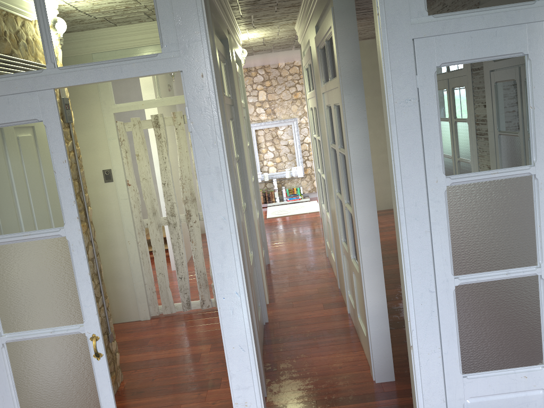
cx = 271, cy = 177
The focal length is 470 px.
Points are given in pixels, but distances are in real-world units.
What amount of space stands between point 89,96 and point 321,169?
262 centimetres

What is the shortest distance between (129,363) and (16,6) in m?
3.21

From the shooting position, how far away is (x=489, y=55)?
186 cm

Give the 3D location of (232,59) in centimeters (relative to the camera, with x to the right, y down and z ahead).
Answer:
(-39, -116, 462)

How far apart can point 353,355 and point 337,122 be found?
1.84m

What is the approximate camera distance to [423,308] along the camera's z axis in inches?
78.2

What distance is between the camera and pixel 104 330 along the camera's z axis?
11.9 ft

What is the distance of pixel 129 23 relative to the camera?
6.09 feet

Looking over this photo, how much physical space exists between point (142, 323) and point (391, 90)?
3.98 m

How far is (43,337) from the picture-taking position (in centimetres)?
203

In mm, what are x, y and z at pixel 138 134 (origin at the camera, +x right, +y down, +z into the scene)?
(-1350, -435, 4754)

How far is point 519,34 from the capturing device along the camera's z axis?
6.05 feet

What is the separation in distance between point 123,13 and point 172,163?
16.3 ft

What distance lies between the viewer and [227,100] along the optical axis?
3636 mm

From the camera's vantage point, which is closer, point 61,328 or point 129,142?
point 61,328

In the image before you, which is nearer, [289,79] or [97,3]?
[97,3]

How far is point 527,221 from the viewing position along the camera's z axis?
6.43 ft

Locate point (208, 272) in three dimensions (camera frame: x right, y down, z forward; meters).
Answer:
(-0.84, 1.26, 6.25)

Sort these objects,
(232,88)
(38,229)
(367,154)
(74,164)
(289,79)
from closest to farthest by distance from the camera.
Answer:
(38,229), (367,154), (74,164), (232,88), (289,79)

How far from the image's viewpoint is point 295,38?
6.81m

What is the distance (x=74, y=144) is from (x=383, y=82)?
2.46 meters

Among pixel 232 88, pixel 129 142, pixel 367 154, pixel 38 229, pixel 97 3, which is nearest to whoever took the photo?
pixel 97 3

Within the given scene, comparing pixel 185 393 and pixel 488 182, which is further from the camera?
pixel 185 393
